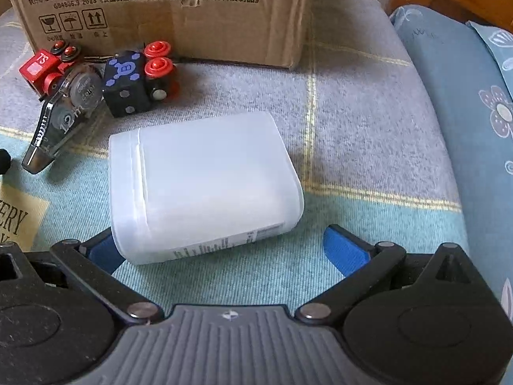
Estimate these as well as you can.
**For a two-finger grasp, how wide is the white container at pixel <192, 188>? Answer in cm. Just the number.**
7.8

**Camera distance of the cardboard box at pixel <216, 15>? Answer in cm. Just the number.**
18.9

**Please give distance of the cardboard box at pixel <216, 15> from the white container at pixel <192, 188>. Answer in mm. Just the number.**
134

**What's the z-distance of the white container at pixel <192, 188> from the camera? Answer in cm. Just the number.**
11.3

